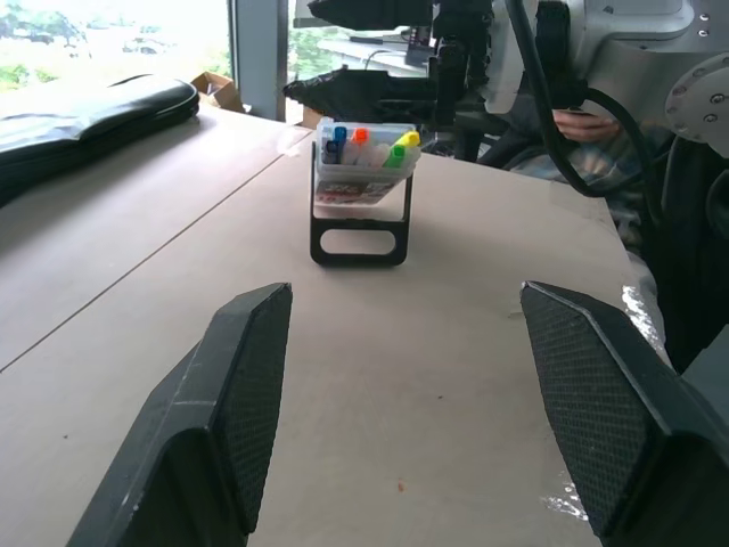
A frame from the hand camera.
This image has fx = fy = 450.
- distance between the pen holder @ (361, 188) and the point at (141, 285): 16.3 centimeters.
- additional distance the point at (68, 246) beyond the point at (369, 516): 13.2 centimeters.
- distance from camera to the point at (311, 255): 32.5 centimeters.
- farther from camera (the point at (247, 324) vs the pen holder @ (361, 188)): The pen holder @ (361, 188).
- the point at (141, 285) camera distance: 30.0 centimeters.
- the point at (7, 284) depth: 28.5 centimeters.
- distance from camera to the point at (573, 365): 7.8 centimeters.
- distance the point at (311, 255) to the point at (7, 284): 19.7 centimeters.
